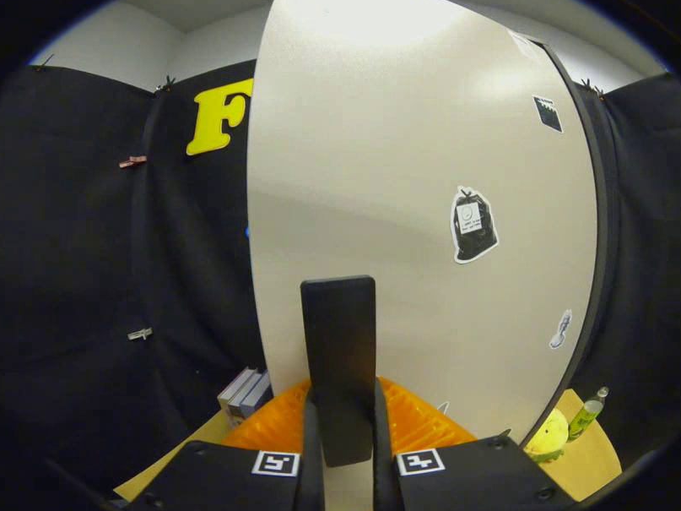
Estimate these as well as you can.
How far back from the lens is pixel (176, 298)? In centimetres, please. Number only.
79.7
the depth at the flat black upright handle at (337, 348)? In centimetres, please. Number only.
11.6
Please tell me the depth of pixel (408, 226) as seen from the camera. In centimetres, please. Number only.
14.8
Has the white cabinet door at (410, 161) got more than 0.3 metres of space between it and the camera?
no
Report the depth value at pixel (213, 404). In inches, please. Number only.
31.6
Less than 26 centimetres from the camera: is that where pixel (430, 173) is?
yes
